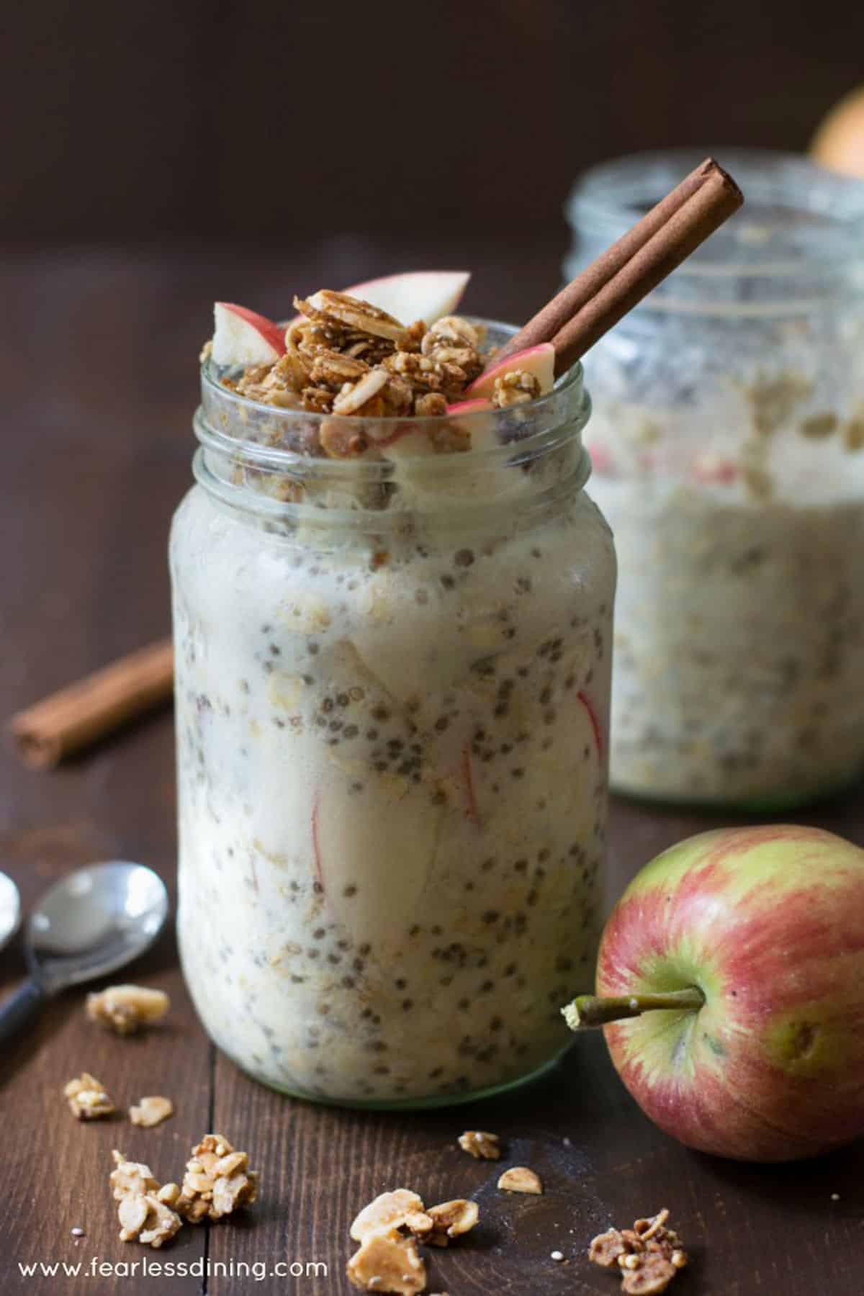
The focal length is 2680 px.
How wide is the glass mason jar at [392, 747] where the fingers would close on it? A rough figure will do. 3 in
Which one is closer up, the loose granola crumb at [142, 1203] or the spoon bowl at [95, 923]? the loose granola crumb
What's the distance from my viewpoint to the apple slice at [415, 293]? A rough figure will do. 20 in
